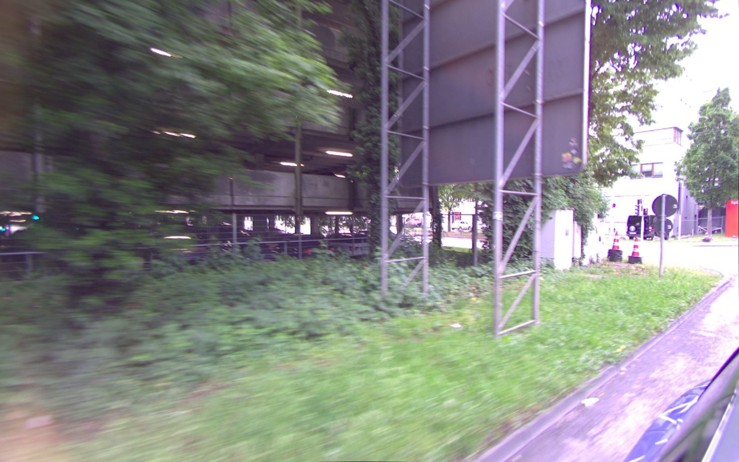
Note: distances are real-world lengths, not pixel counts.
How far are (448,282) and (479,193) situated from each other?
3.32 m

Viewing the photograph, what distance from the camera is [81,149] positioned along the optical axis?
12.7 ft

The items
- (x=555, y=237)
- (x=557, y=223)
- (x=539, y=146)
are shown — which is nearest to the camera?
(x=539, y=146)

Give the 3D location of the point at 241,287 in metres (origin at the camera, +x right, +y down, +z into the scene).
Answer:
(-2.43, 1.16, 7.58)

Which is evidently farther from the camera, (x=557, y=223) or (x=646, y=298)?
(x=557, y=223)

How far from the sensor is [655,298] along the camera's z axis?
6.59 meters

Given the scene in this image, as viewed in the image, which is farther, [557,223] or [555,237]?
[555,237]

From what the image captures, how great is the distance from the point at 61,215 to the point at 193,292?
385 centimetres

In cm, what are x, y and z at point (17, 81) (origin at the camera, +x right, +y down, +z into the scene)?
(-286, -114, 314)

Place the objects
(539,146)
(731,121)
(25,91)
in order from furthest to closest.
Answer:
(731,121), (539,146), (25,91)

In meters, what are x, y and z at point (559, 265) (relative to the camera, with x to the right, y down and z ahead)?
(5.32, 1.03, 10.42)

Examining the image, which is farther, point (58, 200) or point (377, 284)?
point (377, 284)

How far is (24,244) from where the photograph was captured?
3567 mm

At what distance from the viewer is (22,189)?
3.51 metres

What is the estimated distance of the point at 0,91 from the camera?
3849 millimetres

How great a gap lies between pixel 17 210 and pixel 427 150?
5464mm

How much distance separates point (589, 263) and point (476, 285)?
6680mm

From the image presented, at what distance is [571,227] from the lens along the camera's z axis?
11130mm

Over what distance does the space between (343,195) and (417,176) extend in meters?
8.83

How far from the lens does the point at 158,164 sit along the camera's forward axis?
14.5 ft

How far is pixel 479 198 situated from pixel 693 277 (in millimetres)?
5456

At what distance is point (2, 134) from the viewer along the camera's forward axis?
325 cm

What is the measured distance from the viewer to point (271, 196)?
45.2 ft
